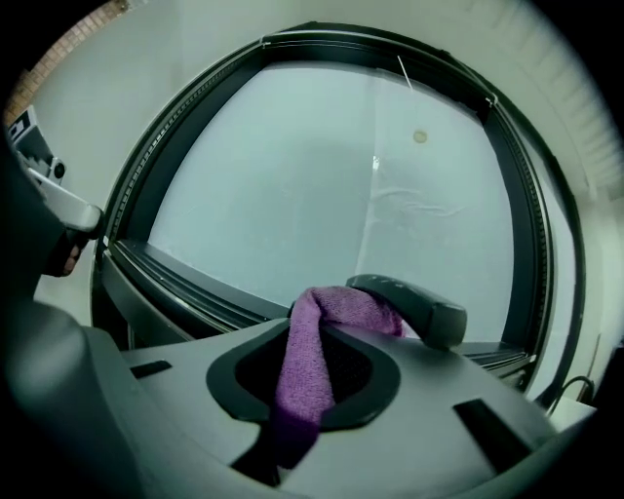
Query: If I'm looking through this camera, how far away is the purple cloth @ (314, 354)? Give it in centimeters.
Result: roughly 7.9 cm
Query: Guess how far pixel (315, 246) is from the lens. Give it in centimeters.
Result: roughly 19.5 cm
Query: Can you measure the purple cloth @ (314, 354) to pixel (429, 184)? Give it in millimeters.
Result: roughly 293 mm
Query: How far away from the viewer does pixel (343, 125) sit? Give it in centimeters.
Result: roughly 23.1 cm
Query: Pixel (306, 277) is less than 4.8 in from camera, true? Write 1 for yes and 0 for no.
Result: 0
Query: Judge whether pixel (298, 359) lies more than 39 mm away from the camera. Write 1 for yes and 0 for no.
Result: 1
